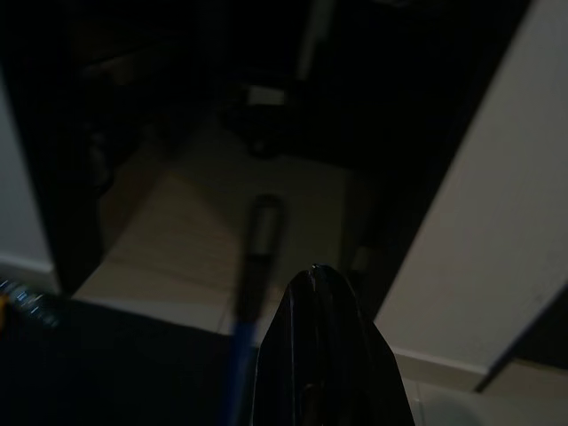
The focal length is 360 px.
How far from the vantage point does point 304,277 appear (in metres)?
0.10

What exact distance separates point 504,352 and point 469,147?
0.43 metres

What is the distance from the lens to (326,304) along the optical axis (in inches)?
3.23

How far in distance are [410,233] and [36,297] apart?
0.66m

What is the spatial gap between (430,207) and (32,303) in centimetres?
68.8

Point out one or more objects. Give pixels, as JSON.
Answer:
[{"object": "blue handle", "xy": [249, 302]}]

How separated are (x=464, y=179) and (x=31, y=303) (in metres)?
0.73

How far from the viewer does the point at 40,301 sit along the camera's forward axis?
65.0cm

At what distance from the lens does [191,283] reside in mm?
792

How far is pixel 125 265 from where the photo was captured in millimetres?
799

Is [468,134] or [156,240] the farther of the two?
[156,240]

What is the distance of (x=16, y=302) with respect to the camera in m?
0.63

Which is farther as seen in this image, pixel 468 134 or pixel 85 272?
pixel 85 272

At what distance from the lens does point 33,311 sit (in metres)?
0.64

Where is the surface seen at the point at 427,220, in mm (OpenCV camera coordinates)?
(201, 21, 509)

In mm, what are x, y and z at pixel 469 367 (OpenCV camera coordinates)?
(354, 310, 688)

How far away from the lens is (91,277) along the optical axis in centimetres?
76.0
